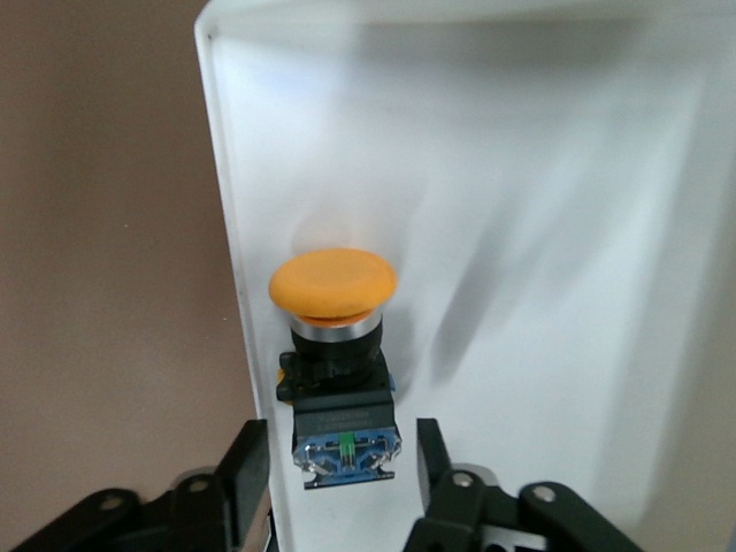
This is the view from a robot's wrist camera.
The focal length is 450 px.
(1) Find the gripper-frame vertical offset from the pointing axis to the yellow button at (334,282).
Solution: Up 0.051 meters.
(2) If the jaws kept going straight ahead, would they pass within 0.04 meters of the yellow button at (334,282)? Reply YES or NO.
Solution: NO.
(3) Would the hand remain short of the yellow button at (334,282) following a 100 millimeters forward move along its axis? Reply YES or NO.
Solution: NO.
